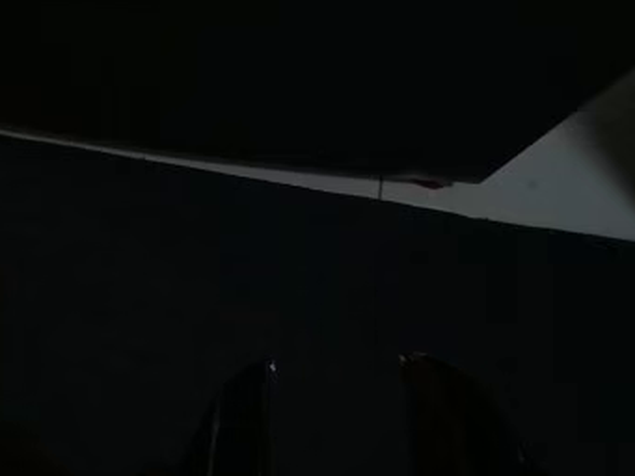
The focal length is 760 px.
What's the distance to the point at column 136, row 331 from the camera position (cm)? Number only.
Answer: 61.3
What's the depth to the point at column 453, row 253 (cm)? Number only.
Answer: 66.8
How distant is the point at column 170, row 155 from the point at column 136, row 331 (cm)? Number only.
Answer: 15.2
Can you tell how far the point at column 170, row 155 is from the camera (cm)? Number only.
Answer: 63.8
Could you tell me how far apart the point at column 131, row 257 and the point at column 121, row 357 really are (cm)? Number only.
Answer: 8.4
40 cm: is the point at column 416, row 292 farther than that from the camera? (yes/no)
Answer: yes
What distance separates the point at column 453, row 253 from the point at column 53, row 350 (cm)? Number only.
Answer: 34.9
